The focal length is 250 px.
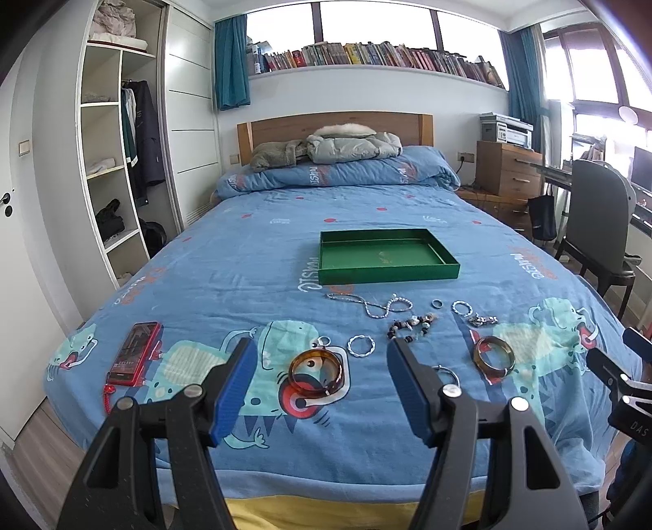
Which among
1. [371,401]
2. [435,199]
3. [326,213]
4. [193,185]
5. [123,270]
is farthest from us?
[193,185]

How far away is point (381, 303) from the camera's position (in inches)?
17.10

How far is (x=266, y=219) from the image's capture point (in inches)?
36.33

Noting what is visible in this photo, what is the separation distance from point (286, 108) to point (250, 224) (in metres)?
1.376

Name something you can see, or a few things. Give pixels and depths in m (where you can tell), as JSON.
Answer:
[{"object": "shallow green rectangular tray", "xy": [387, 273], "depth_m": 0.480}, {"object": "blue cartoon-dinosaur quilt", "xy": [253, 260], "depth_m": 0.621}, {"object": "red phone", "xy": [135, 354], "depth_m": 0.354}, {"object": "silver chain necklace", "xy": [368, 304]}, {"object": "translucent amber bangle", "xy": [317, 371]}, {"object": "small twisted silver ring", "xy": [361, 345]}]

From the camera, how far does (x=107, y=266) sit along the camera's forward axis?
796 mm

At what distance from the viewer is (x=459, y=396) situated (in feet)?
0.226

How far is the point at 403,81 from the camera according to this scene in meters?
1.479

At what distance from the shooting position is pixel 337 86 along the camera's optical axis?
1.550m

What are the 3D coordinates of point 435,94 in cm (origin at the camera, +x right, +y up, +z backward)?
(92.0, 146.9, -149.8)

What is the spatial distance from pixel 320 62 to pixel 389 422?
2.229 m

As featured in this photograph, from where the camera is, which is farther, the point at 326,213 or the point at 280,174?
the point at 280,174

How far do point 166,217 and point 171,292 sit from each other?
1.194m

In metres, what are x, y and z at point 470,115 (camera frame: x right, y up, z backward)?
(1.266, 1.364, -1.537)

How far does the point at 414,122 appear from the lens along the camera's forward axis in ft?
5.254

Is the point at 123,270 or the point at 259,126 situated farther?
the point at 259,126

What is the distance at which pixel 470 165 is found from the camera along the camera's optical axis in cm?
177.0

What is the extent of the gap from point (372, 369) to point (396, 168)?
1.375 meters
